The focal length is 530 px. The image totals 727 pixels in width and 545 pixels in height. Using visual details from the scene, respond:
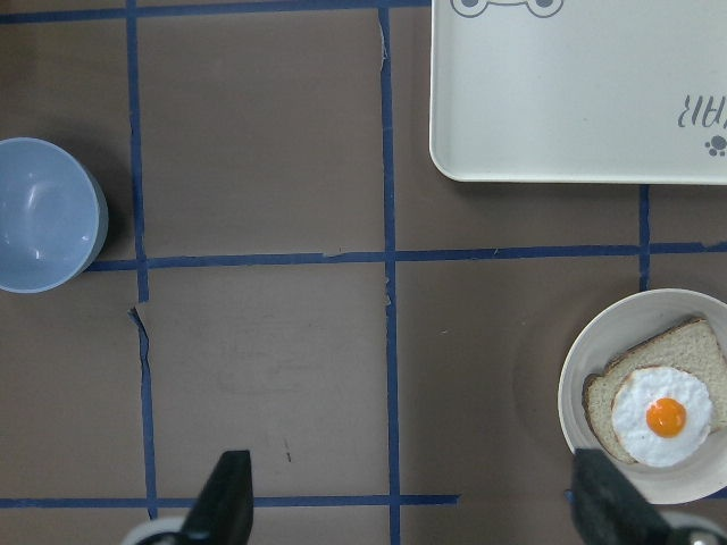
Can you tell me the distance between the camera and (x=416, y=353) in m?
0.507

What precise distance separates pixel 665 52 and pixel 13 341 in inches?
26.95

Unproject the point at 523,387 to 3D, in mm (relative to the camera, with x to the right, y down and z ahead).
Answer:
(149, 112, 506)

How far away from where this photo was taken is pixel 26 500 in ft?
1.719

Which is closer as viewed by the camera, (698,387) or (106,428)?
(698,387)

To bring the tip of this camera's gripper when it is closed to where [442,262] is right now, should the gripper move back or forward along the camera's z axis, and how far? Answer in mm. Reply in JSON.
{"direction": "forward", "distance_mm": 342}

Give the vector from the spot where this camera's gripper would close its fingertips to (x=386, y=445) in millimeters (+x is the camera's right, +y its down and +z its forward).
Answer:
(6, 111, 351)

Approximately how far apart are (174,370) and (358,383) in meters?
0.180

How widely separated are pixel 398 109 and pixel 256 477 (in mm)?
382

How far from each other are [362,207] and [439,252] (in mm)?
85

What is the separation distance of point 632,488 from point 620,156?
43.9cm

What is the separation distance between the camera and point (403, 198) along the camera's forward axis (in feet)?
1.642

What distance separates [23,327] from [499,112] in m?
0.506

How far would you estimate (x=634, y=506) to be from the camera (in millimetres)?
114

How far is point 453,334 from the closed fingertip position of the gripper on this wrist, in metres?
0.352

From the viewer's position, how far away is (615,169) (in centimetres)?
49.3

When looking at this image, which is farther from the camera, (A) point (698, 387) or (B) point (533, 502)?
(B) point (533, 502)

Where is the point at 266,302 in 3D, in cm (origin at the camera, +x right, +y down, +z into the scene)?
(-9.9, 3.0, 50.9)

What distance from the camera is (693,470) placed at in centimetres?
49.2

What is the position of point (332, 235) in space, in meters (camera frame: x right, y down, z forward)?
(-0.035, -0.035, 0.504)

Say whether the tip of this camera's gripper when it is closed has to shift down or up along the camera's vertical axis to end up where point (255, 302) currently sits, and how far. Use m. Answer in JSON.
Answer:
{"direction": "up", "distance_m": 0.029}

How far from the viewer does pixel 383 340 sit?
50.7 centimetres

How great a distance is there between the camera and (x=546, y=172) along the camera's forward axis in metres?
0.495

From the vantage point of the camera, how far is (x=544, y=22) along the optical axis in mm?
489
